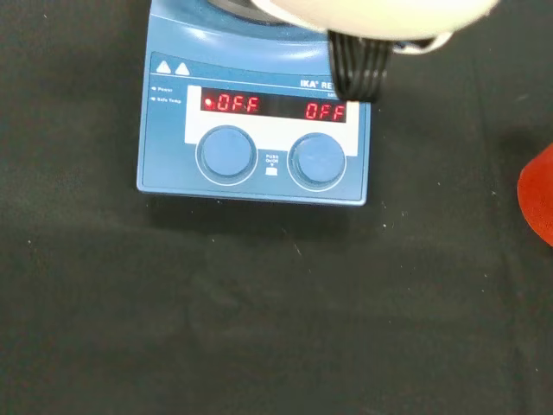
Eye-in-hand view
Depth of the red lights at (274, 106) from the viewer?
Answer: approximately 0.369 m
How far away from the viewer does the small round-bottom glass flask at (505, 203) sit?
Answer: not in this picture
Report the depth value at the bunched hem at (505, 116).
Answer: no bunched hem visible
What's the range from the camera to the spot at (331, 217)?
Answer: approximately 0.391 m
